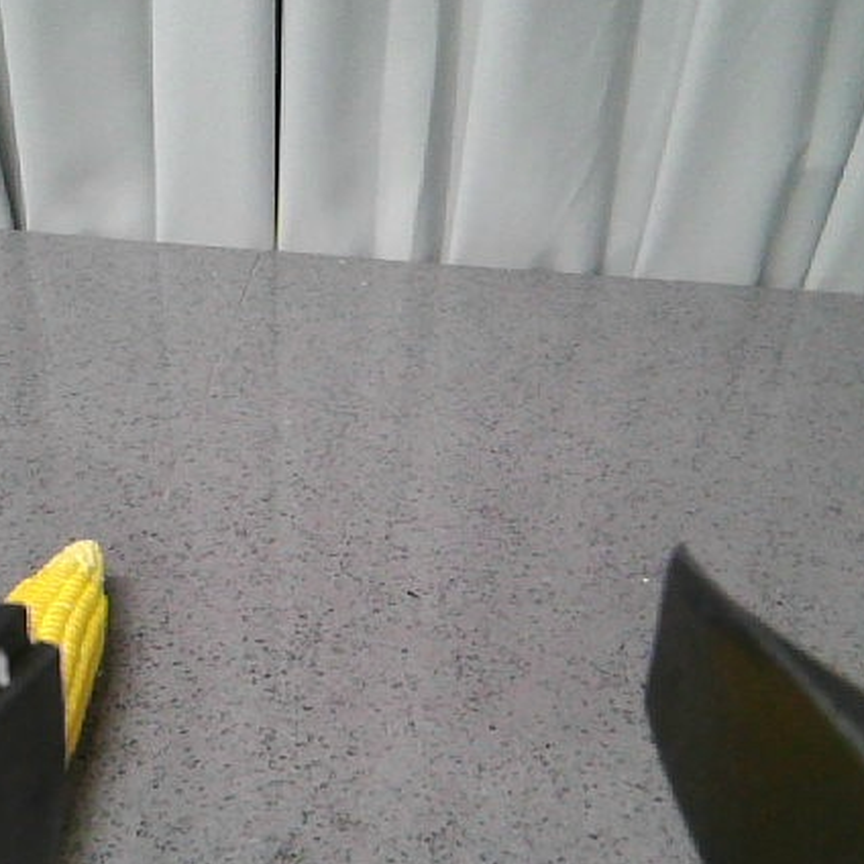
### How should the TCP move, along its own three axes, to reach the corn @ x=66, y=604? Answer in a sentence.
Shift 103 mm to the left, 134 mm down and 223 mm forward.

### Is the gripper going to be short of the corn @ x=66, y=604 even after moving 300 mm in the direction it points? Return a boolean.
False

